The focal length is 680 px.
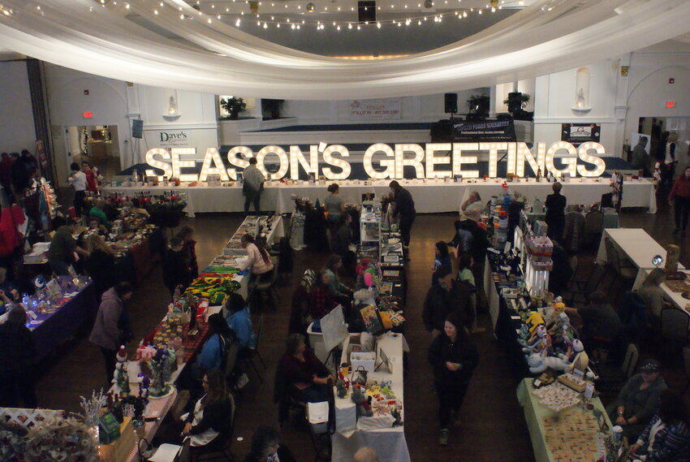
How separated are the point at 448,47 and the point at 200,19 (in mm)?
2775

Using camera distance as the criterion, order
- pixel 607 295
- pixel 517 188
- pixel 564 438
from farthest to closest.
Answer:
pixel 517 188 > pixel 607 295 > pixel 564 438

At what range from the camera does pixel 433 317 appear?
6.63 metres

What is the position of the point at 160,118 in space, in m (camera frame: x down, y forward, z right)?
(-2.75, 16.45, -4.49)

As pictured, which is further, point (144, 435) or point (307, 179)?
point (307, 179)

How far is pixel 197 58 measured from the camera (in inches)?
227

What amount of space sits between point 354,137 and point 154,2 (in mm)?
12548

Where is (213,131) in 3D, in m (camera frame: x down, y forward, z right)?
(-2.46, 16.66, -3.25)

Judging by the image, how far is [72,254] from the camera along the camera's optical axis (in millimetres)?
8742

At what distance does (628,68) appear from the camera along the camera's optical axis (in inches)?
612

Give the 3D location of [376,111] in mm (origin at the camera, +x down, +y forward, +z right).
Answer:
(-3414, 19344, 894)

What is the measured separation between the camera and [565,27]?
4992mm

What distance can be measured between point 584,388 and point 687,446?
1.18 meters

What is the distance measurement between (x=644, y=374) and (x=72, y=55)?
491cm

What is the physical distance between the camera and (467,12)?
48.6 feet

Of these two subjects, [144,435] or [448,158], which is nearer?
[144,435]

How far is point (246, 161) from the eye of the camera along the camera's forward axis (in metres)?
13.3

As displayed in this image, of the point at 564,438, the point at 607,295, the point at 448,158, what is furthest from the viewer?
the point at 448,158

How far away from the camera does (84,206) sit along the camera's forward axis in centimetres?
1213

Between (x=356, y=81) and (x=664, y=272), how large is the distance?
160 inches

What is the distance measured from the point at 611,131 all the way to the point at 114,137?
1438 cm

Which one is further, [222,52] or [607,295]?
[607,295]

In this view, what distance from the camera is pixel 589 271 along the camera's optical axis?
389 inches
